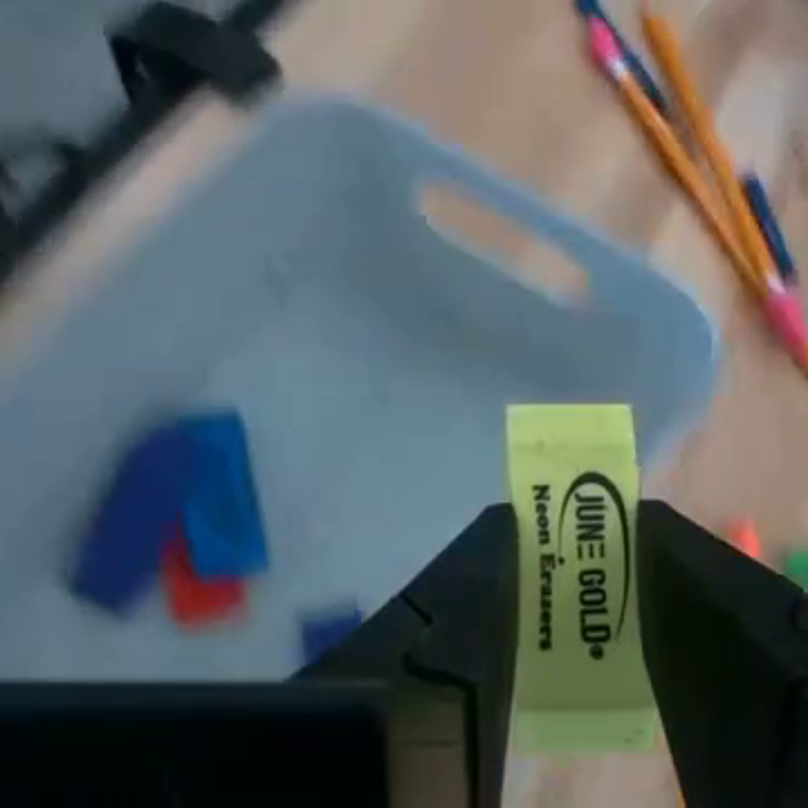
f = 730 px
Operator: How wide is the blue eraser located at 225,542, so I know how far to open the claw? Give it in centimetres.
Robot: 1.9 centimetres
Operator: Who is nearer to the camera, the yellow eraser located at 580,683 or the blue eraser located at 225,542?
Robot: The yellow eraser
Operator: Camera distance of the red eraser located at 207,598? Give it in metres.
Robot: 0.205 metres
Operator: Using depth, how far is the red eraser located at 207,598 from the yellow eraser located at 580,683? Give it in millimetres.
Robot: 149 millimetres
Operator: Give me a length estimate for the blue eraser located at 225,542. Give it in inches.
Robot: 1.9 inches
